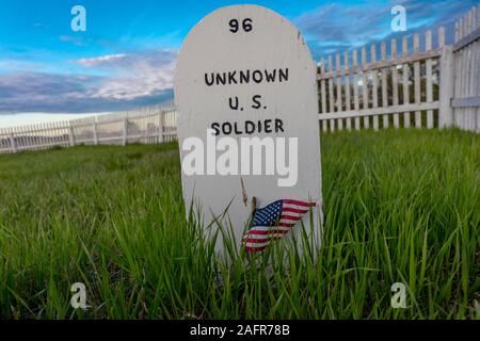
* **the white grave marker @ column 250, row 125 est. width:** 316 mm.
